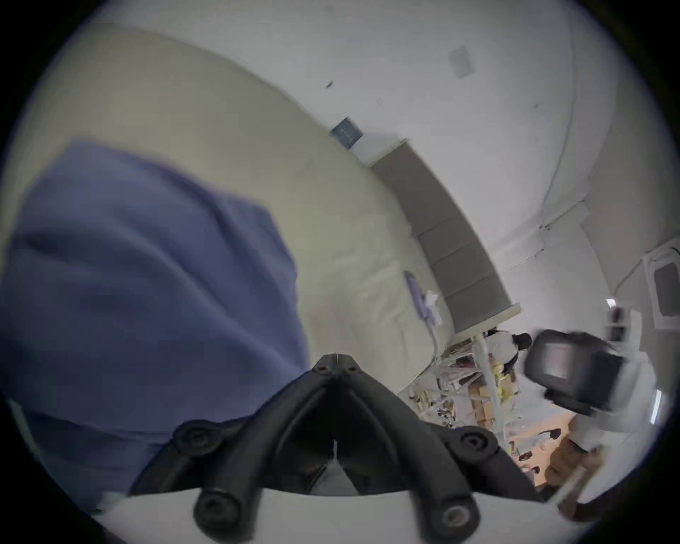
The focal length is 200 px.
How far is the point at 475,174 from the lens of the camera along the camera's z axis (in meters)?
1.516

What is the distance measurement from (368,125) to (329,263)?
1.150 meters

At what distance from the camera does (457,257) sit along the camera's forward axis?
79.4 centimetres

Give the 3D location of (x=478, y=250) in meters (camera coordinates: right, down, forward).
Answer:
(0.602, -0.097, 0.743)

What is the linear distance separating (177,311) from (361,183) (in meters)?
0.719

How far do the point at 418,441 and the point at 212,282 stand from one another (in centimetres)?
16.1

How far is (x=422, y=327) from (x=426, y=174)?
0.843 meters

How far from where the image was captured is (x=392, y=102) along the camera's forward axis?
2.876ft

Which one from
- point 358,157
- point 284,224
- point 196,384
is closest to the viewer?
point 196,384

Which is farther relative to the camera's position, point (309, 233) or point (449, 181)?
point (449, 181)

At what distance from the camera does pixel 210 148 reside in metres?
0.187

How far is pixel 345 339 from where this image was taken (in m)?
0.246

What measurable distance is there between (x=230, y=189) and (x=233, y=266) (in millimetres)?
100

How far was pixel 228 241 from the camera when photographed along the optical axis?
166 millimetres

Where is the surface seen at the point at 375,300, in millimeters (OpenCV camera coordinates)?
(65, 52, 364)

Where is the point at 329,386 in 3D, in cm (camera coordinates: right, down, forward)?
(-0.5, 5.1, 8.1)

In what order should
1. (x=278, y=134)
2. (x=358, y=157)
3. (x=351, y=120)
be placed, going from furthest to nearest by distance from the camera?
1. (x=358, y=157)
2. (x=351, y=120)
3. (x=278, y=134)

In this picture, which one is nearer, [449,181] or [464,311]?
[464,311]

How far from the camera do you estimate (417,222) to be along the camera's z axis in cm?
93.3

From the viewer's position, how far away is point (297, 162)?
14.47 inches

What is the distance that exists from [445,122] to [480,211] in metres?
1.071

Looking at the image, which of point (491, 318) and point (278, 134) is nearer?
point (278, 134)

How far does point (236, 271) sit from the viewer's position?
16.1cm
